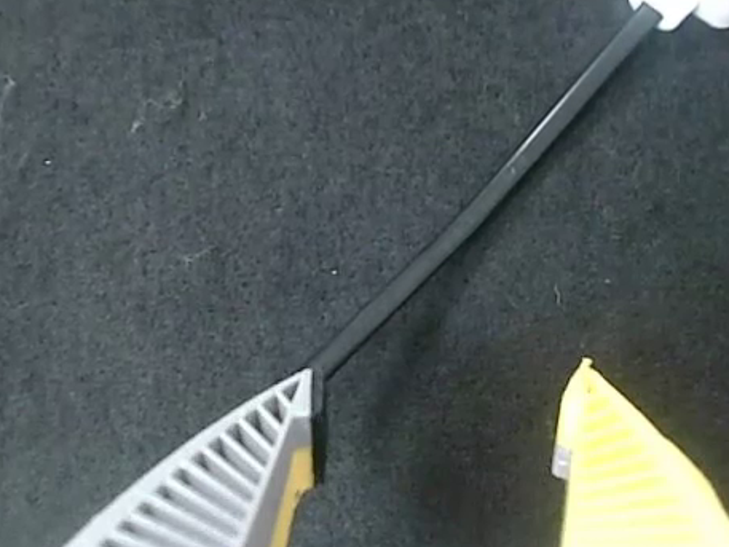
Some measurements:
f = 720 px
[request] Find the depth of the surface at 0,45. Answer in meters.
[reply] Approximately 0.177 meters.
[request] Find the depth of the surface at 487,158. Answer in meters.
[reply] Approximately 0.152 meters.
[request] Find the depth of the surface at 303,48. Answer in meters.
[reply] Approximately 0.164 meters.
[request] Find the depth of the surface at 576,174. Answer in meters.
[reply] Approximately 0.149 meters.
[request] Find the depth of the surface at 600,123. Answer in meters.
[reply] Approximately 0.150 meters.
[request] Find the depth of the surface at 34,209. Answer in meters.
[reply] Approximately 0.168 meters.
